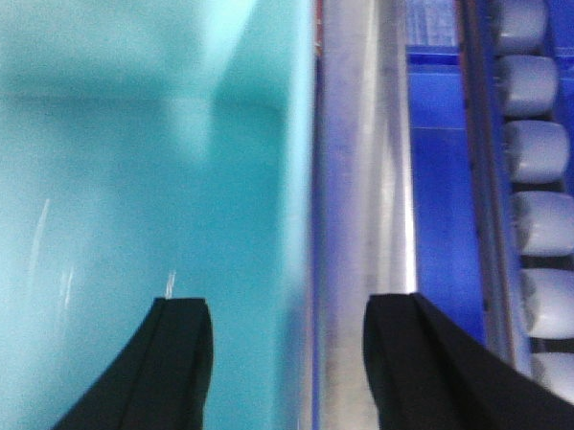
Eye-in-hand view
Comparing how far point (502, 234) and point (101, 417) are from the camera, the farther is point (502, 234).
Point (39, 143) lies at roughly 230 millimeters from the camera.
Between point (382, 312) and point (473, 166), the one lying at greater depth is point (473, 166).
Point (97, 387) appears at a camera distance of 84 millimeters.
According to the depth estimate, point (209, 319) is 110 millimeters from the camera.
